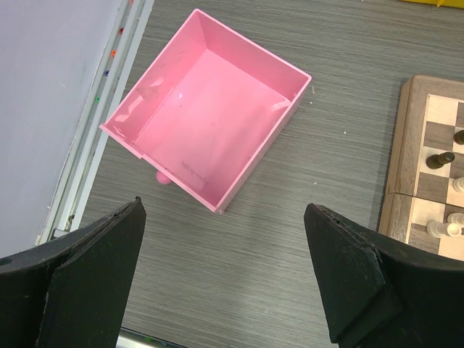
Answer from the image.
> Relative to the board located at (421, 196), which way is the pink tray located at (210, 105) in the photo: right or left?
left
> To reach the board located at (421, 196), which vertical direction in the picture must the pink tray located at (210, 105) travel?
down
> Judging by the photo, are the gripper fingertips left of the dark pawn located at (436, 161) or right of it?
left
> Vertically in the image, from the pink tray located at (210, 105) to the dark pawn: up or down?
down
